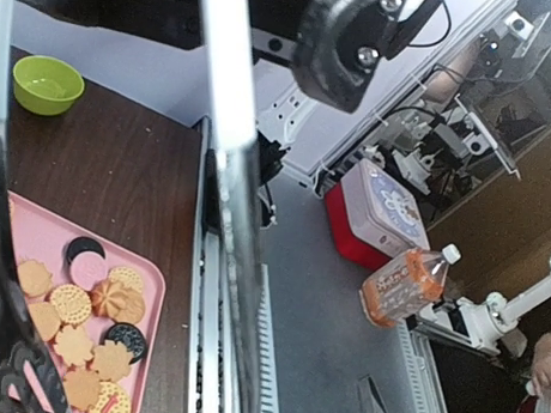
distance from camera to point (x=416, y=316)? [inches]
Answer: 32.2
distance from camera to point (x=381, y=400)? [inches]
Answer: 23.4
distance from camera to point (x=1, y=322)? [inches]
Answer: 2.4
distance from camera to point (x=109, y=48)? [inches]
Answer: 25.6
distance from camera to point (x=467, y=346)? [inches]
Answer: 35.3
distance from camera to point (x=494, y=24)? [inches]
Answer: 26.7
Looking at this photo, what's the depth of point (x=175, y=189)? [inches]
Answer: 24.3
